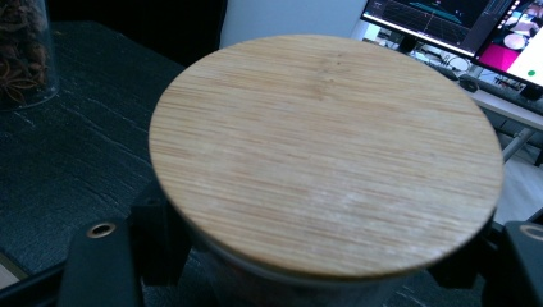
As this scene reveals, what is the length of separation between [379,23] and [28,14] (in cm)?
141.4

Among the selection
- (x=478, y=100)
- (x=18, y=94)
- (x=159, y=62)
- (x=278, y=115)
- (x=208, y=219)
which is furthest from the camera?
(x=478, y=100)

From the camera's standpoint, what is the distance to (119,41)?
307mm

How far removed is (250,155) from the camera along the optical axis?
0.069 meters

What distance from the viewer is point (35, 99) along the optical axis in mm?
181

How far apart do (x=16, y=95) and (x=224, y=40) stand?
5.106 feet

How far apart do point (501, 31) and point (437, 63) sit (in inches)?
10.07

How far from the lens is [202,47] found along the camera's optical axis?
145.2 centimetres

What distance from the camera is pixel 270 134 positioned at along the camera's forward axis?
0.074 meters

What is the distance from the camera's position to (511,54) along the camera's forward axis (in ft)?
4.013

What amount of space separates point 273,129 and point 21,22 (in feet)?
0.602

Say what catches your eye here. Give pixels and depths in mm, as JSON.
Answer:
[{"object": "round bamboo lid", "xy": [327, 154], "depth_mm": 70}]

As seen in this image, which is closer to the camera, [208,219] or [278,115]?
[208,219]

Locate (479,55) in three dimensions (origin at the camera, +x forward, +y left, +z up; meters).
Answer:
(1.265, -0.953, 0.449)

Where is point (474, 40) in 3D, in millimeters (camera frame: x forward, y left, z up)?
(1243, -914, 511)

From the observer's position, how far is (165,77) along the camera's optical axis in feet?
0.884

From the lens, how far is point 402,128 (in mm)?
77

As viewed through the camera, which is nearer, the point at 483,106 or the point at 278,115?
the point at 278,115
